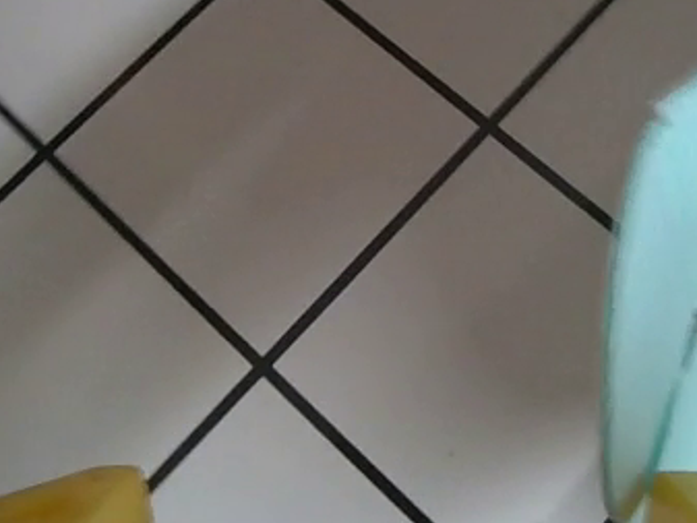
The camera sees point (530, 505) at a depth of 8.8 in.
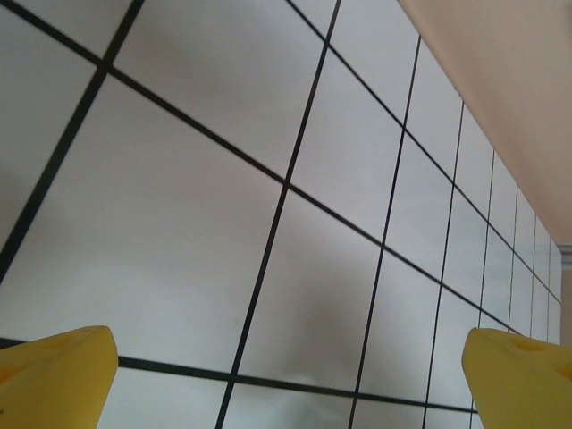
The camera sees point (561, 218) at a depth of 23.5 in.
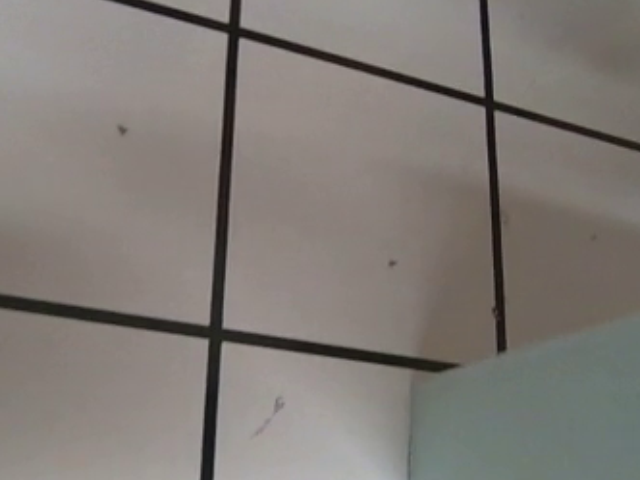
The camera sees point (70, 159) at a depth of 8.2 in.
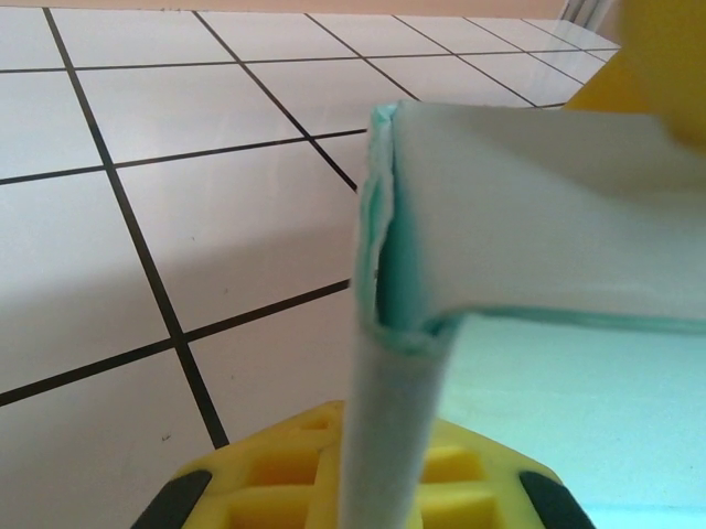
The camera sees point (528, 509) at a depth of 2.2 in.
